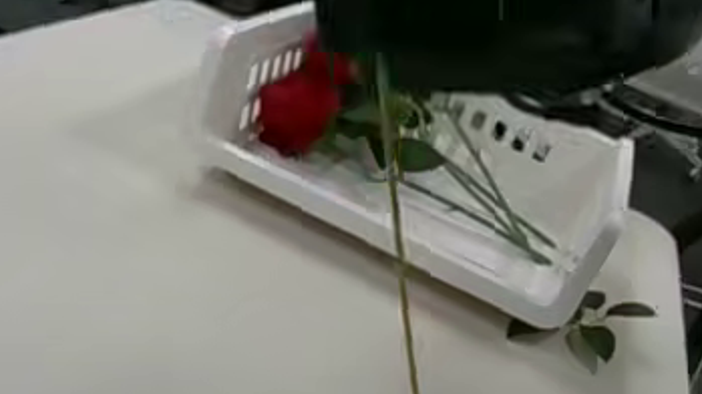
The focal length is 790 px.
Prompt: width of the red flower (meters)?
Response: 0.081 m.

